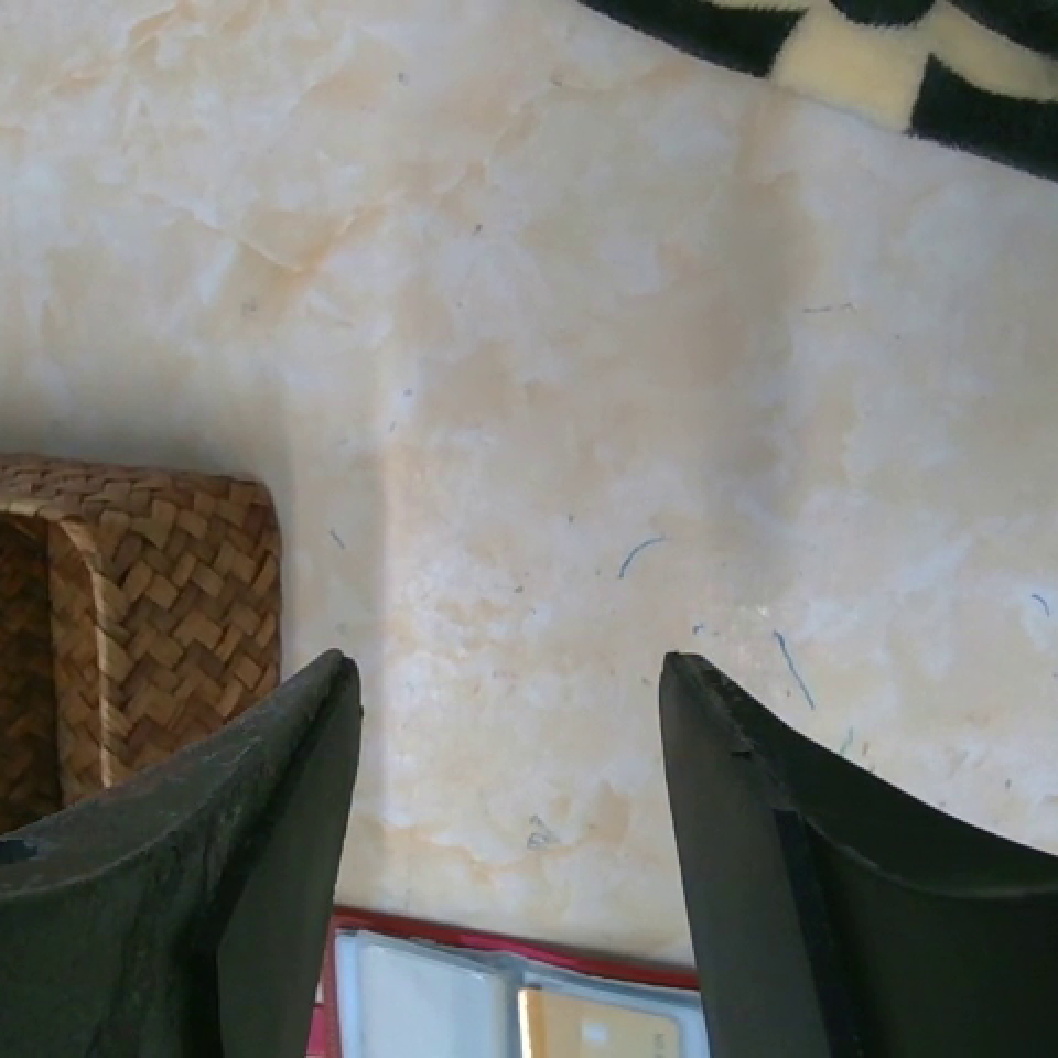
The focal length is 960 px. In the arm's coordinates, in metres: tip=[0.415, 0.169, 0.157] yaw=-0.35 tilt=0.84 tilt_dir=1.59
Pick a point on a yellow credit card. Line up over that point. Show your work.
Yellow credit card: pixel (560, 1012)
Going straight down, the gripper lands at: (700, 562)
Offset right in the image: about -0.041 m
Offset up in the image: about -0.148 m
Image right, in the arm's axes = (cos(yaw), sin(yaw)) = (cos(-0.35), sin(-0.35)) = (0.939, -0.343)
Image up, in the arm's axes = (-sin(yaw), cos(yaw)) = (0.343, 0.939)
Move = offset right * image right + offset up * image up = -0.041 * (0.939, -0.343) + (-0.148) * (0.343, 0.939) = (-0.089, -0.125) m
New position = tip + move = (0.415, 0.169) + (-0.089, -0.125) = (0.326, 0.044) m
Distance to move = sqrt((-0.089)^2 + (-0.125)^2) = 0.153 m
Lined up to begin with (within 0.02 m)? 0.153 >= 0.02, so no
